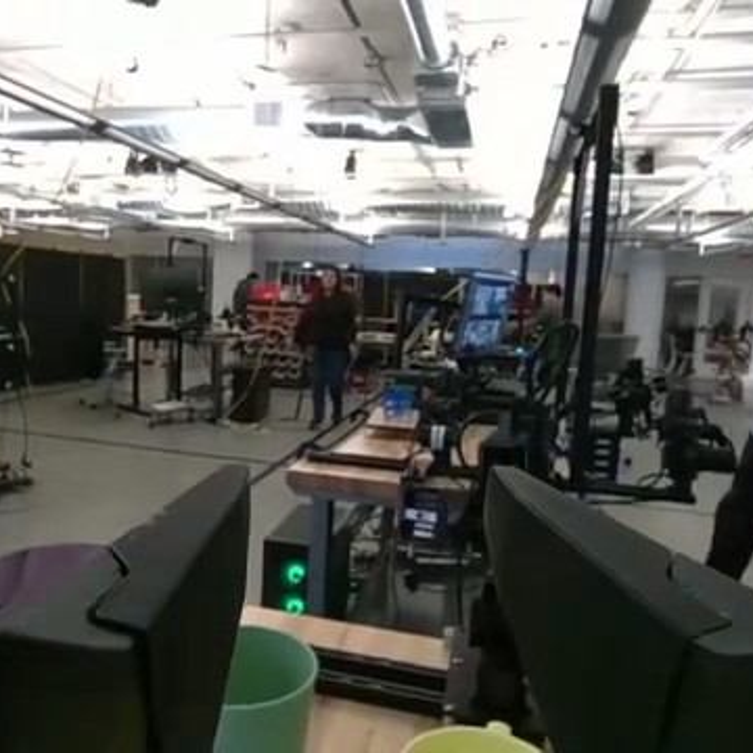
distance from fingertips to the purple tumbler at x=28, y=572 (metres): 0.360
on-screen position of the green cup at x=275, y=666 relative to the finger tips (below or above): below
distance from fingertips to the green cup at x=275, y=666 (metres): 0.318
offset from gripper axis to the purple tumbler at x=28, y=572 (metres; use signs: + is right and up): (-0.185, -0.189)
